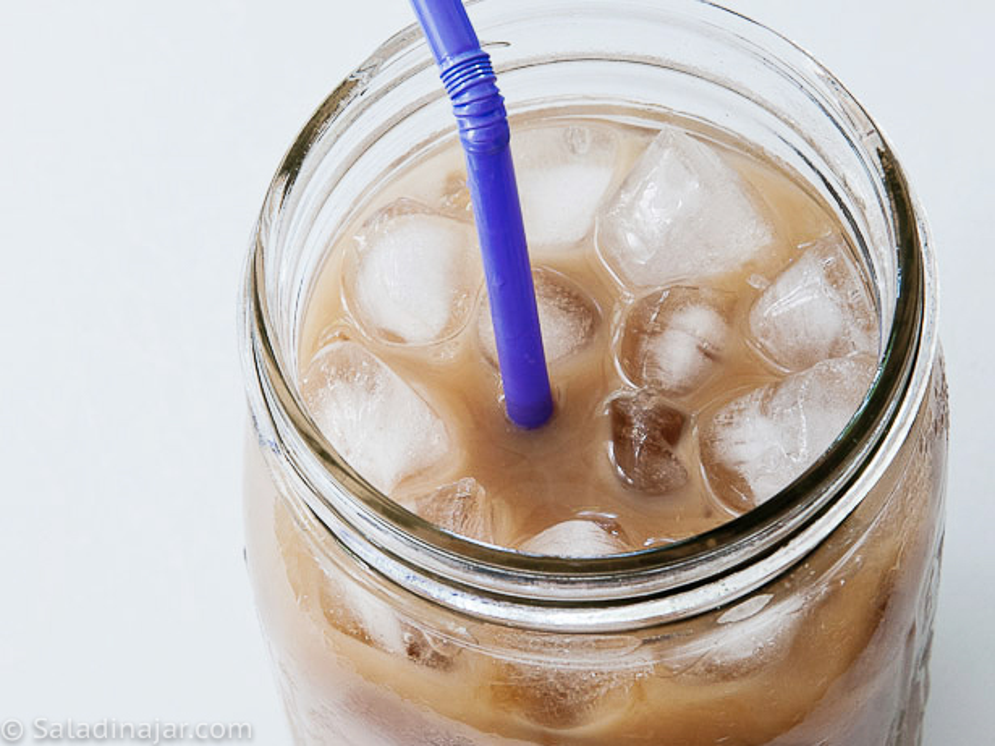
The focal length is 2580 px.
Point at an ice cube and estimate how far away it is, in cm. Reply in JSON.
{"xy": [680, 216], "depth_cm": 35.5}
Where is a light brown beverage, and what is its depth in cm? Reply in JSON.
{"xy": [592, 335], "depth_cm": 34.7}
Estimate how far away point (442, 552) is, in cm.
29.8
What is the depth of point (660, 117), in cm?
37.0
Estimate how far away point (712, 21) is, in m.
0.35
